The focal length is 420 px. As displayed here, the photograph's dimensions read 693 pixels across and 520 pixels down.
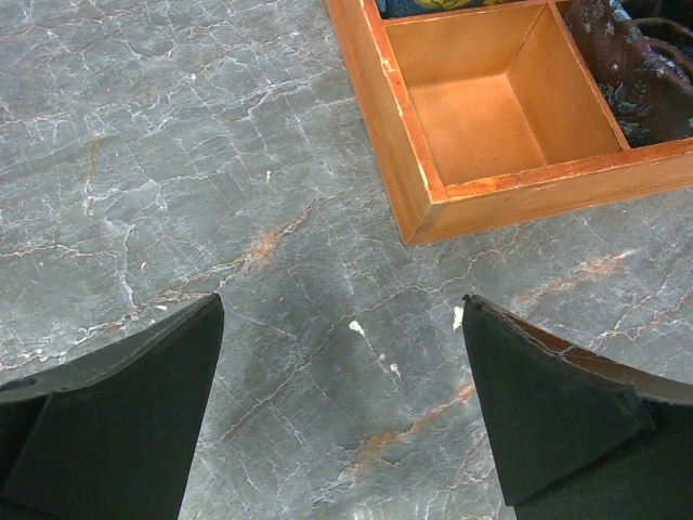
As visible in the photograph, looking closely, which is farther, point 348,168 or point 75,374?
point 348,168

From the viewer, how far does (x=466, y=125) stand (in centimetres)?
22.4

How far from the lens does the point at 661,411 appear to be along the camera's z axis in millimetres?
53

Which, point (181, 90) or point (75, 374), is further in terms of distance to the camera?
point (181, 90)

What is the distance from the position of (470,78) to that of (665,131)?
0.326ft

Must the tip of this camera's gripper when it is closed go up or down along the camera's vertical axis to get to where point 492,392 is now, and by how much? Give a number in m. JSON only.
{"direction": "down", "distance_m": 0.020}

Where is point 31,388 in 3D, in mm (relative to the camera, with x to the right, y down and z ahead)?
(-55, 22, 73)

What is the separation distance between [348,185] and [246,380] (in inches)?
4.05

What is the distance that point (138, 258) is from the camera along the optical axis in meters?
0.189

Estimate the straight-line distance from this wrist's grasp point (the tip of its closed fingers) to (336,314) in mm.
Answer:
40

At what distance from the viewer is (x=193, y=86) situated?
0.221 m

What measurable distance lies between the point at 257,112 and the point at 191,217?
0.066m

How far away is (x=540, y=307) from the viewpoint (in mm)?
199

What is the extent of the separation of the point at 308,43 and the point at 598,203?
0.178 metres

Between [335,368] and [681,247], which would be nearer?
[335,368]

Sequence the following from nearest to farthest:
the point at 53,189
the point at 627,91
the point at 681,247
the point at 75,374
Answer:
the point at 75,374 → the point at 627,91 → the point at 53,189 → the point at 681,247

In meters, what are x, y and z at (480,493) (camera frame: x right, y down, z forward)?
(0.055, 0.095, 0.171)

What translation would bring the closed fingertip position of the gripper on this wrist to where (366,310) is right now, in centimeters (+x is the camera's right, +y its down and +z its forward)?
(1.1, 0.5, 4.1)

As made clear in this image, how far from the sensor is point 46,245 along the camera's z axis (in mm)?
188

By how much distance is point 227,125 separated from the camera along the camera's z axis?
0.215 m

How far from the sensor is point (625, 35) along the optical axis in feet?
0.536

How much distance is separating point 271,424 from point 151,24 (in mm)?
220

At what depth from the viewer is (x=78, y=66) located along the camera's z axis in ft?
0.718

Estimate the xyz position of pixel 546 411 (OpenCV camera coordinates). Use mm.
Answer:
(41, 30, 85)

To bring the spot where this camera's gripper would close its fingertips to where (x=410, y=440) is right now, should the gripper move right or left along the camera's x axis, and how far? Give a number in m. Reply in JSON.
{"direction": "right", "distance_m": 0.029}

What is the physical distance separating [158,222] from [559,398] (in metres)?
0.178

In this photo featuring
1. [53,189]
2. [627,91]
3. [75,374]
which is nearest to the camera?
[75,374]
